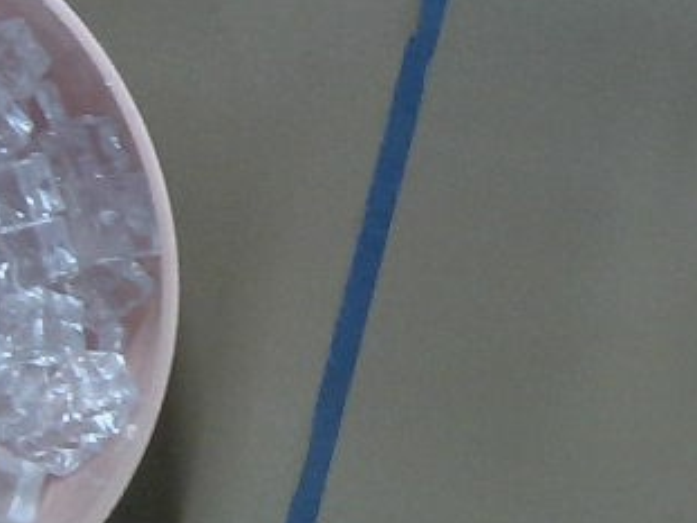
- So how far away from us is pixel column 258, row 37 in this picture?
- Around 35.0 cm.
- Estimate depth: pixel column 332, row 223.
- 35.3 cm, roughly.
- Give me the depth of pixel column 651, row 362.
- Around 35.1 cm.
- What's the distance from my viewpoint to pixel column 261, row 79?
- Roughly 35.1 cm.
